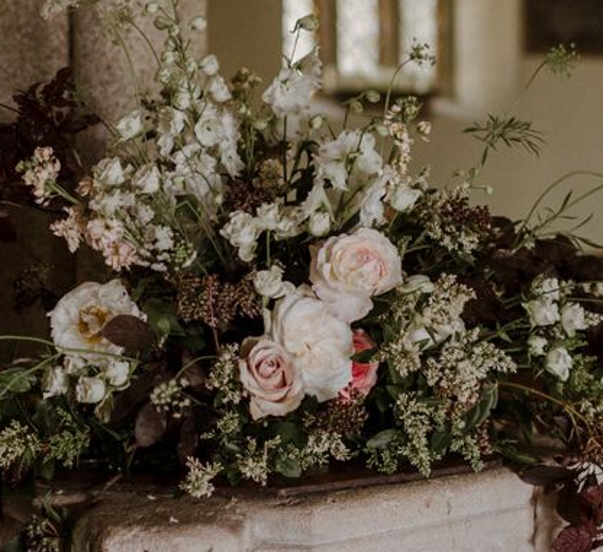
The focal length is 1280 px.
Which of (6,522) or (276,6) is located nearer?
(6,522)

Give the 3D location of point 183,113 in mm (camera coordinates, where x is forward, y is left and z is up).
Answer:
(1691, 157, 216)

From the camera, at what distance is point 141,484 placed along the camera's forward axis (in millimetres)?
1702

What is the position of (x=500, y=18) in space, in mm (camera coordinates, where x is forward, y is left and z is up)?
(7909, -1224, 1587)

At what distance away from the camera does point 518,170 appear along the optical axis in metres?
7.83

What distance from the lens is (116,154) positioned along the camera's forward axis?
6.70 ft

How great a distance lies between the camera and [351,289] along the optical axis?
62.7 inches

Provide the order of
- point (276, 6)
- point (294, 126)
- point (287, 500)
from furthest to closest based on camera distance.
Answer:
point (276, 6) → point (294, 126) → point (287, 500)

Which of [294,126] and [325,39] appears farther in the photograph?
[325,39]

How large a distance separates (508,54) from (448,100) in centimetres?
45

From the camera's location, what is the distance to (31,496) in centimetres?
169

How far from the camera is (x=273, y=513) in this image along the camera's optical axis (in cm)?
157

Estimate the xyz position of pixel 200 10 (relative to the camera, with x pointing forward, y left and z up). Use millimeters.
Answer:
(2323, 184, 485)

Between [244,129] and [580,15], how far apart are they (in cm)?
672

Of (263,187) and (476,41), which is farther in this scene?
(476,41)

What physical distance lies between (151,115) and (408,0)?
6.42 meters

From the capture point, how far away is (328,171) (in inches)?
65.3

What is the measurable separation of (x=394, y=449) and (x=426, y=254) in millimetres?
291

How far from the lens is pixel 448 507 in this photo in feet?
5.58

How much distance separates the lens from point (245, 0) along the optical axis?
22.8ft

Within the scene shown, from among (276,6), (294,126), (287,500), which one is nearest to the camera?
(287,500)

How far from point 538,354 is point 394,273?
0.26 m

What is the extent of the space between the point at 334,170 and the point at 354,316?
0.19 metres
